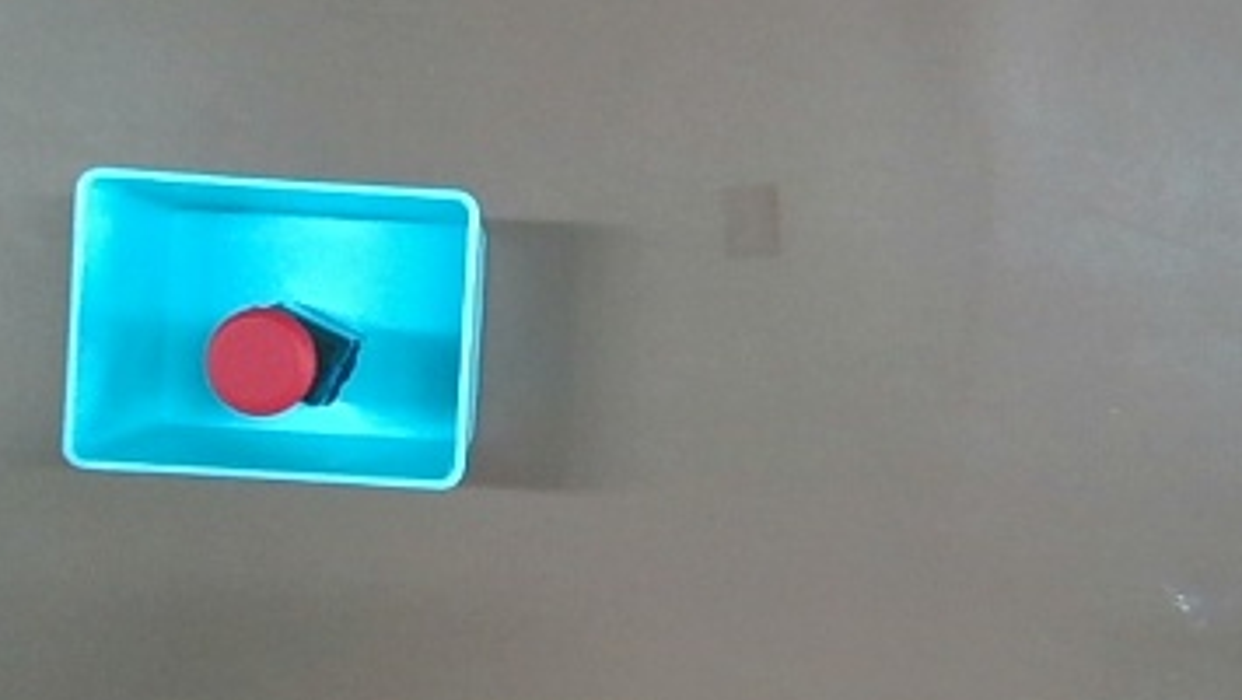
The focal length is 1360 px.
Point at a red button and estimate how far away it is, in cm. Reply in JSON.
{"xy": [260, 348], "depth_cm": 47.6}
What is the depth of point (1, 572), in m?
0.554
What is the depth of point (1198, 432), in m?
0.573
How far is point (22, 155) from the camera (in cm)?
55.1
